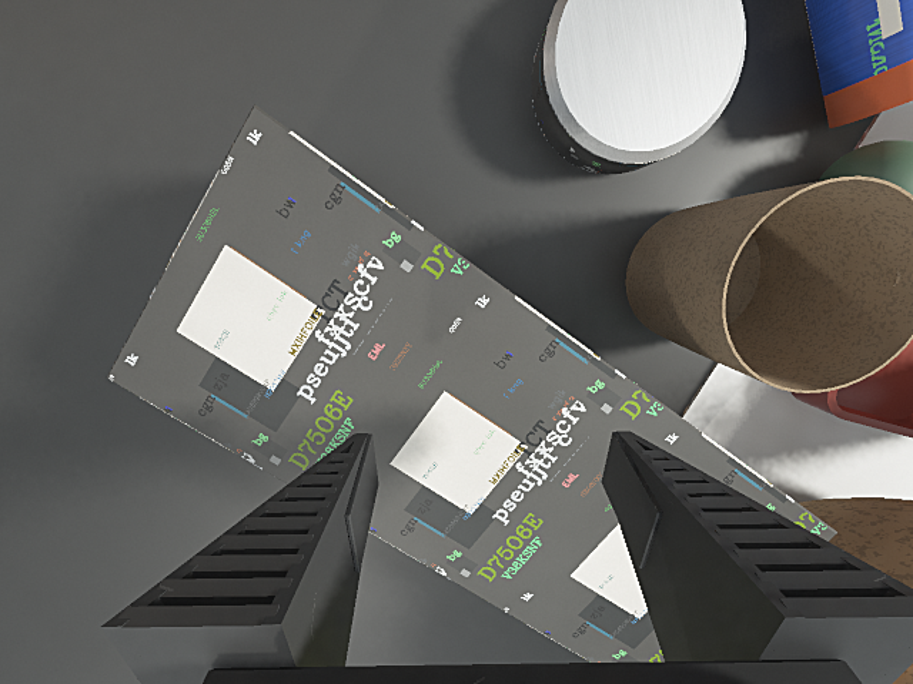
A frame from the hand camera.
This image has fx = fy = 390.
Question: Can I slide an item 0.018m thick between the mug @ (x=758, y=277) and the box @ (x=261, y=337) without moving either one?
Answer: yes

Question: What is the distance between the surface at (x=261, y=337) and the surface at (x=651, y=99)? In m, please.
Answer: 0.182m

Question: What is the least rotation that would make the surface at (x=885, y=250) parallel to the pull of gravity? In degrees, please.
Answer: 0 degrees

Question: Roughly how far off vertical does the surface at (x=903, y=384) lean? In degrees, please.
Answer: 90 degrees

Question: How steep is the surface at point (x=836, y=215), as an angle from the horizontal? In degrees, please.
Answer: 90 degrees

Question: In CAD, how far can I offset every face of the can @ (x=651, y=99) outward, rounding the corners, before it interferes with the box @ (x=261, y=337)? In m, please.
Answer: 0.069m

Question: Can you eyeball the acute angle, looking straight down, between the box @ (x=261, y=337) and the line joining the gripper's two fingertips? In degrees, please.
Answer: 36 degrees

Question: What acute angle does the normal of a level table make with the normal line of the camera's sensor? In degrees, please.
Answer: 13 degrees

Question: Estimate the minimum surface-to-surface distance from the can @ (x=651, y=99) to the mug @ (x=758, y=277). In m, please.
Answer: 0.027m

